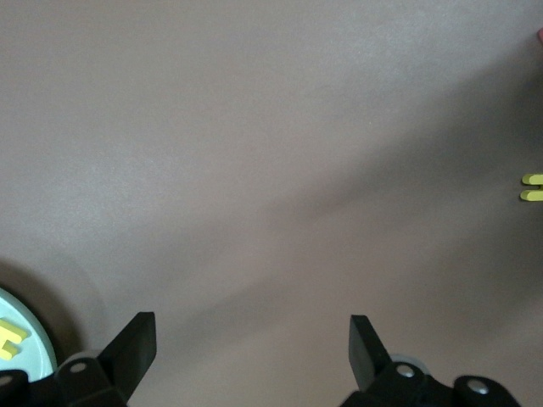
Query: gripper-frame offset to the mint green plate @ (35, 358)? Measure in cm. Positive means left and up and forward.
Result: (21.9, -9.5, 14.0)
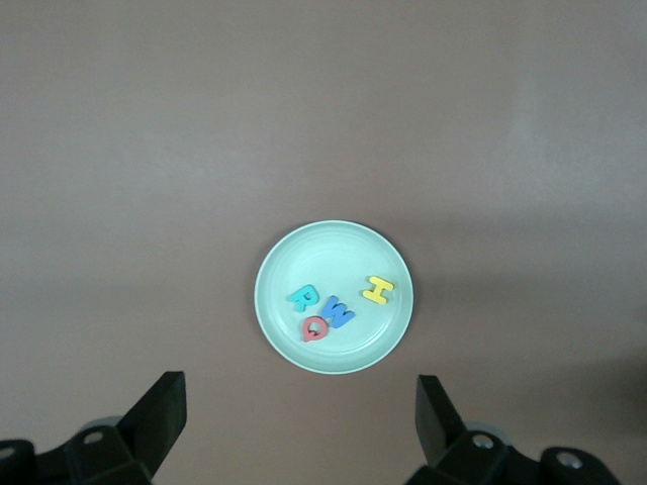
Query: gripper-frame offset to the mint green plate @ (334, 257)? Measure in cm. Positive means left and up and forward.
Result: (-1.9, 1.8, 35.0)
